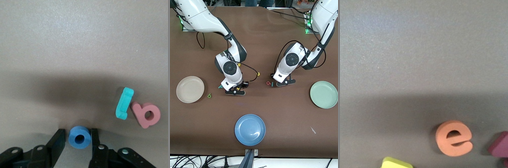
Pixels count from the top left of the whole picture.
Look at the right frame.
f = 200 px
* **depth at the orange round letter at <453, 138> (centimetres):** 14.1
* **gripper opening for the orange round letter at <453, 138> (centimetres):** 2.6
